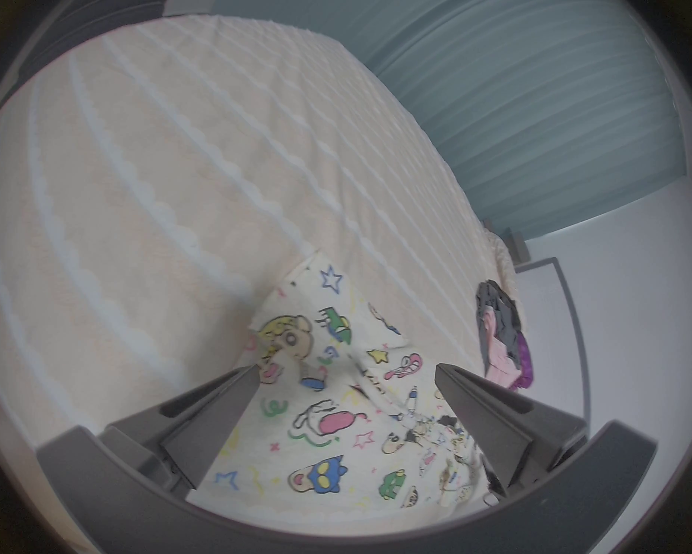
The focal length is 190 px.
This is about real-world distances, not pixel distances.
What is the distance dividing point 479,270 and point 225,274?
81.3 centimetres

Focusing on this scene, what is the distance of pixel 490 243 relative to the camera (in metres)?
1.080

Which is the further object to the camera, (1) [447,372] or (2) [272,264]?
(2) [272,264]

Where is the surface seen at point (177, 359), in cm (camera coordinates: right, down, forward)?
(-11.3, 5.6, 9.8)

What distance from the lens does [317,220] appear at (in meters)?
0.210

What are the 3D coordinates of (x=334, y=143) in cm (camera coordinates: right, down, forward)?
(-1.8, -21.6, 27.5)

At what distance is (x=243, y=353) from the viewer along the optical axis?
128 millimetres

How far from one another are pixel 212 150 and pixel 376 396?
0.281 metres

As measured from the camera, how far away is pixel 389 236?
29.7cm

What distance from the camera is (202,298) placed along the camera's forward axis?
0.121 metres

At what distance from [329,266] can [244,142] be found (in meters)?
0.167

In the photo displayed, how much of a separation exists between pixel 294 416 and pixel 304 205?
0.657 ft

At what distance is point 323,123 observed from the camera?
0.273 m

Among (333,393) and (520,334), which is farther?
(520,334)

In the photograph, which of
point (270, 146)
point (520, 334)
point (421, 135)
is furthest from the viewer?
point (421, 135)

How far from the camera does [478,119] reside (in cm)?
84.1

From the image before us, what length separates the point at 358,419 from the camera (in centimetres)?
14.7

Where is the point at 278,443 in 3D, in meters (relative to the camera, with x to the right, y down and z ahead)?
(-0.049, 0.119, 0.108)

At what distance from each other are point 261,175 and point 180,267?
12.0 centimetres

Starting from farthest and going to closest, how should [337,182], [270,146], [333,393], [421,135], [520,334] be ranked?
[421,135] → [520,334] → [337,182] → [270,146] → [333,393]

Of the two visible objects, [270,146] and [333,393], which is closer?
[333,393]

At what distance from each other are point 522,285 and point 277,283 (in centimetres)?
167.7

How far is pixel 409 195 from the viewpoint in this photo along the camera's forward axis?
40.3 cm
